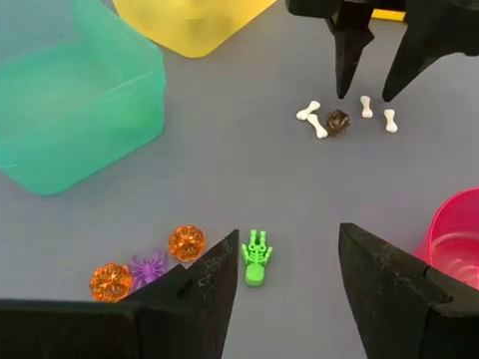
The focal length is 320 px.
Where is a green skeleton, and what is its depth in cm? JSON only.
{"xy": [255, 254], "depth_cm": 20.4}
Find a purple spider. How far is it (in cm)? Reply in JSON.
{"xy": [147, 269], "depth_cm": 19.8}
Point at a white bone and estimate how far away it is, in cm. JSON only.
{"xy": [313, 106], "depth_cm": 28.7}
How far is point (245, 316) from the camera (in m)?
0.192
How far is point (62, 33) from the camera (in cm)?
31.2
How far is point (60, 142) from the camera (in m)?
0.195
